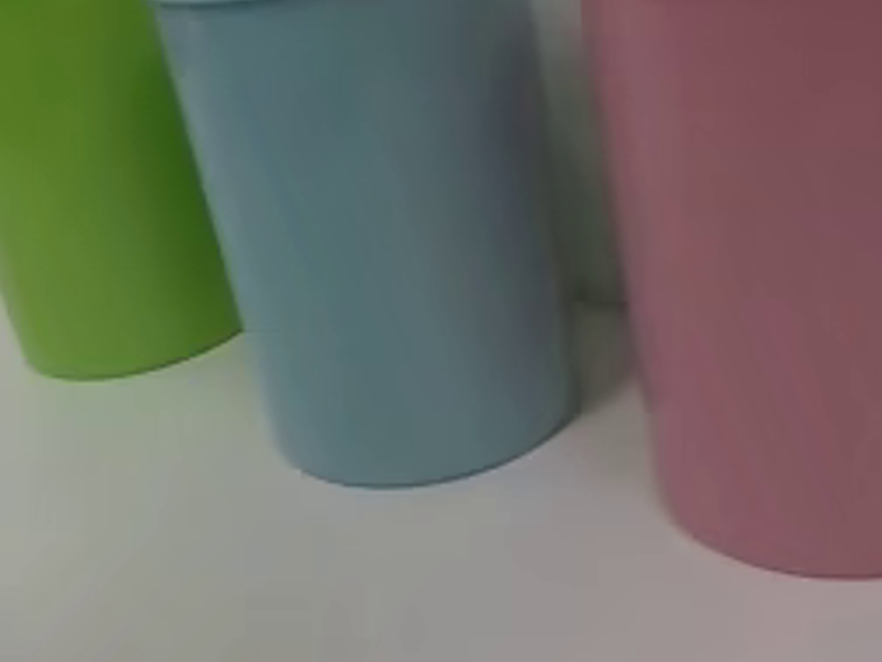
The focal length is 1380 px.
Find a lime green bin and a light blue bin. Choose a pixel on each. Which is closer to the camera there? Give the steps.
Lime green bin: pixel (61, 110), depth ≈ 69.3 cm
Light blue bin: pixel (369, 141), depth ≈ 53.0 cm
Depths: 53.0 < 69.3
Answer: light blue bin
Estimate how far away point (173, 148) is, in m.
0.725
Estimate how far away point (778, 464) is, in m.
0.482
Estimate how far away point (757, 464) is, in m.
0.487
